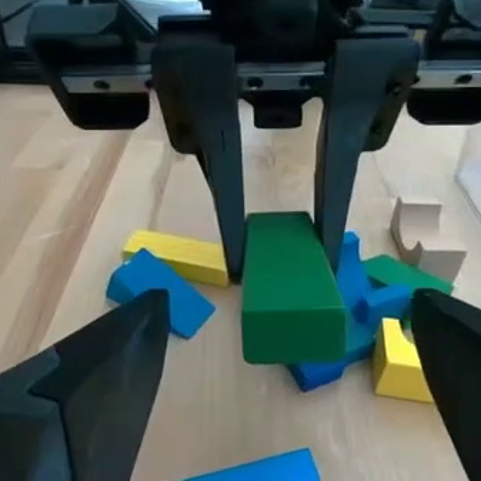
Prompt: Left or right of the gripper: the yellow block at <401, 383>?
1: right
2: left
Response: 1

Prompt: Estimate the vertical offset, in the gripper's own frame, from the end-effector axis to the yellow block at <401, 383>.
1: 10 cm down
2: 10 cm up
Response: 1

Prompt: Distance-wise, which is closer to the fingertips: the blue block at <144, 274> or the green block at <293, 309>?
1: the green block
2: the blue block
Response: 1

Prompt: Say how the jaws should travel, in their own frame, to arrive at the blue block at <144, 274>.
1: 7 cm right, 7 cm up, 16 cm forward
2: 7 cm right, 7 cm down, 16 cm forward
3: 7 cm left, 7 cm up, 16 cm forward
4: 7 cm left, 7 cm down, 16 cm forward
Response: 4

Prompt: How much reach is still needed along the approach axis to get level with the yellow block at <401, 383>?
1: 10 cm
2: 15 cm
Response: 1

